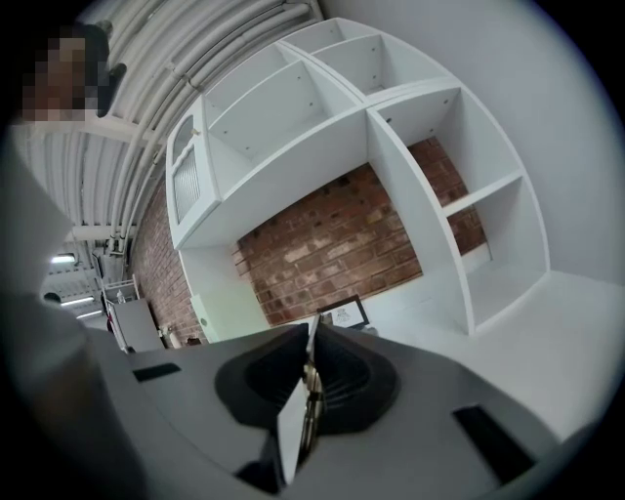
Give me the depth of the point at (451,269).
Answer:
0.220 meters.
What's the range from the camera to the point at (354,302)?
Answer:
0.470 meters.
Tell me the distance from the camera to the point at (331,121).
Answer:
0.248 meters.
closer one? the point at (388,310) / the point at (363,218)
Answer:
The point at (388,310).
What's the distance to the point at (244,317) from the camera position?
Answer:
0.498 meters.
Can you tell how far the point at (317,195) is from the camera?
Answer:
0.586 meters.
